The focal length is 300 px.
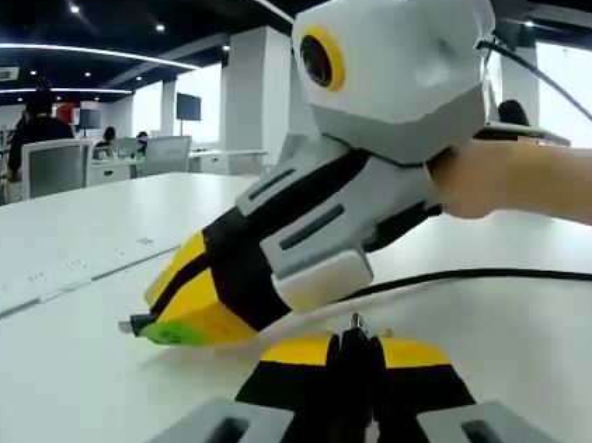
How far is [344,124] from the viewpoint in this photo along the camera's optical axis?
0.119 metres

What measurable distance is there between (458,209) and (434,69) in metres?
0.092

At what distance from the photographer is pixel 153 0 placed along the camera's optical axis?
261.7 centimetres

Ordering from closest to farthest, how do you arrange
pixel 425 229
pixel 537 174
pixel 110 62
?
pixel 537 174
pixel 425 229
pixel 110 62

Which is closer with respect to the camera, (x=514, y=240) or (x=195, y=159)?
(x=514, y=240)

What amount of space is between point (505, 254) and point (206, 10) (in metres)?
4.253

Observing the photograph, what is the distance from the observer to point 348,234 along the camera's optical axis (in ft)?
0.319

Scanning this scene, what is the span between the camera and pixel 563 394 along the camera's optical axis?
7.1 cm

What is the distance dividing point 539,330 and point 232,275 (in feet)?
0.534

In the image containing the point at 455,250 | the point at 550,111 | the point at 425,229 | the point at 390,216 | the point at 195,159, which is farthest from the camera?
the point at 550,111

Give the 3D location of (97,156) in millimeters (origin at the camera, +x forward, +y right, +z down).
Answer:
(2091, -1735, -487)

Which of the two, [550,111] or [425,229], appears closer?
[425,229]

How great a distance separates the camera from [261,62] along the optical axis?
365.0 centimetres

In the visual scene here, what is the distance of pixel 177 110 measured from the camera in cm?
330.7

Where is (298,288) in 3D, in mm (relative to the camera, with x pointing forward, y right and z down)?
(100, 0, 23)

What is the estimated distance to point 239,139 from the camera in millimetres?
4045

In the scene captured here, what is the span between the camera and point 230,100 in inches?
157.45

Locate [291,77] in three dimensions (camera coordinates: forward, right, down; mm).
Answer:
(4472, -143, -2336)

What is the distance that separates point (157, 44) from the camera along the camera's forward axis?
12.886 feet

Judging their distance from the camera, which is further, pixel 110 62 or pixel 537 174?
pixel 110 62

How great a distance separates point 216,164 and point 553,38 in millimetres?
5017

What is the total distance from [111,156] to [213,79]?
3290 mm

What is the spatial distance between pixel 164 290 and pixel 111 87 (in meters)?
7.160
